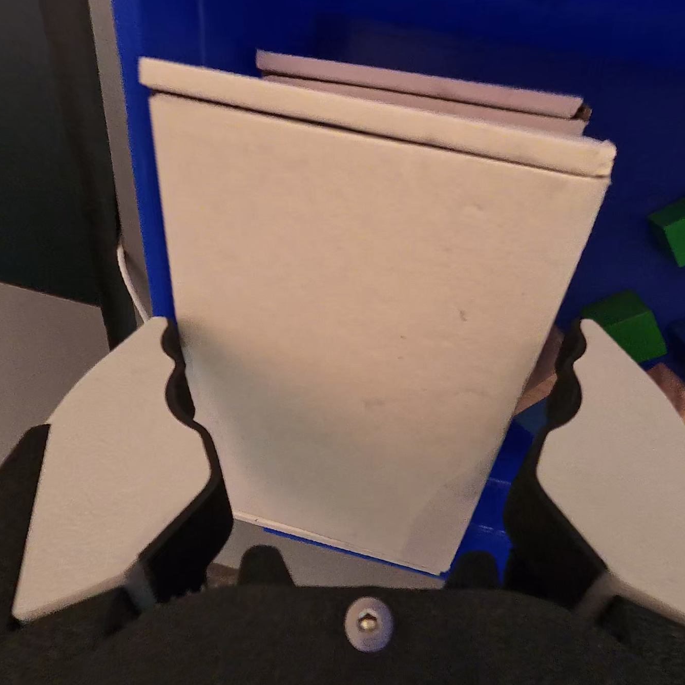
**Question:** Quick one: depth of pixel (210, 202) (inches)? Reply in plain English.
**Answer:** In camera coordinates, pixel (210, 202) has a depth of 4.2 inches.

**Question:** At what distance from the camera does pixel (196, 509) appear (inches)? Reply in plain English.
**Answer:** The distance between the lens and pixel (196, 509) is 2.7 inches.

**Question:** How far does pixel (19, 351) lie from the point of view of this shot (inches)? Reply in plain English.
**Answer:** Pixel (19, 351) is at a depth of 12.8 inches.

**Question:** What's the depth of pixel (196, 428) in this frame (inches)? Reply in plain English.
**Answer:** From the lens, pixel (196, 428) is about 3.3 inches away.

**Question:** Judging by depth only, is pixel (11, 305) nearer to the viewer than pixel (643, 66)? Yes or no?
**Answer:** no

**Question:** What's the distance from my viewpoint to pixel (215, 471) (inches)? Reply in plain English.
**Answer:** The distance from the camera to pixel (215, 471) is 2.9 inches.

